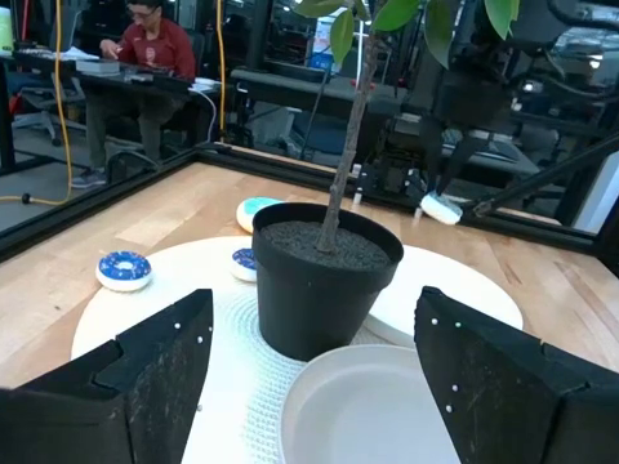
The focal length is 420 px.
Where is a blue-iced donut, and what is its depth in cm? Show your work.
Position in the image: (124, 268)
Edges: (96, 271), (151, 271)
Apparent span = 151 − 96 = 55 px
Actual span ≈ 4.8 cm
Depth = focal length × actual span ÷ apparent span = 420 × 4.8 ÷ 55 = 36.7 cm
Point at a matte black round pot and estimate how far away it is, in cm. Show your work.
Position in the image: (316, 297)
Edges: (257, 281), (390, 281)
Apparent span = 390 − 257 = 133 px
Actual span ≈ 10.2 cm
Depth = focal length × actual span ÷ apparent span = 420 × 10.2 ÷ 133 = 32.2 cm
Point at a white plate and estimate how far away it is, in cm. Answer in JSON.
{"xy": [359, 414], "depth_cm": 29.6}
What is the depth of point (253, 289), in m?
0.426
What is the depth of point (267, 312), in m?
0.340
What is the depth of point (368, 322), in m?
0.386
